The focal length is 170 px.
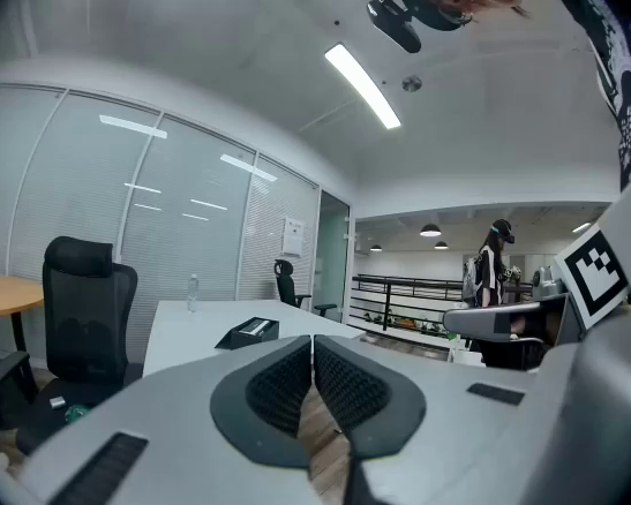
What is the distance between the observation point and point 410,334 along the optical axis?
2786 mm

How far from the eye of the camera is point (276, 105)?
198.5cm

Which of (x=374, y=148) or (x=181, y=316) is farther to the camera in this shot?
(x=374, y=148)

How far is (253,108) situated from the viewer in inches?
68.78

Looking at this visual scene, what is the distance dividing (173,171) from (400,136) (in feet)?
11.432

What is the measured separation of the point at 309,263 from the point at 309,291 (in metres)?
0.393

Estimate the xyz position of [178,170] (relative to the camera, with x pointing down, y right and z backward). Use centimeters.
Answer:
(-75.1, -123.2, -122.6)

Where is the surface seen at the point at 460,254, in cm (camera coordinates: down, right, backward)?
(4.6, 400.8, -402.0)

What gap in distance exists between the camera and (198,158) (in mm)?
1357

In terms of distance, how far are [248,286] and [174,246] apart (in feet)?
2.712

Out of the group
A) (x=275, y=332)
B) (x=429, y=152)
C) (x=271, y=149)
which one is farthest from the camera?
(x=429, y=152)

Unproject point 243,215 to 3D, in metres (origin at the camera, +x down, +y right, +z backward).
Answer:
(-0.397, -0.751, -1.723)

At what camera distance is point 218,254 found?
1526mm

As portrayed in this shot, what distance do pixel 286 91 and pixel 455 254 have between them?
17.534 ft

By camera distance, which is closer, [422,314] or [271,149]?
[271,149]

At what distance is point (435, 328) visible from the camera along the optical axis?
113.05 inches

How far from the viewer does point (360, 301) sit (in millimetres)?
3681

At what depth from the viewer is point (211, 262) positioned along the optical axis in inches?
58.19

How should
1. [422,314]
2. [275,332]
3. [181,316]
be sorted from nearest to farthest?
[275,332] → [181,316] → [422,314]

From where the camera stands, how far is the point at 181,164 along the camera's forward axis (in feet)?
4.081

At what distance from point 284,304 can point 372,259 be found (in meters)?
4.657

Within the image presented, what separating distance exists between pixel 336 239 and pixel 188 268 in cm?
243.5

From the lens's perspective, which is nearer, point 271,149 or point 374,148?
point 271,149
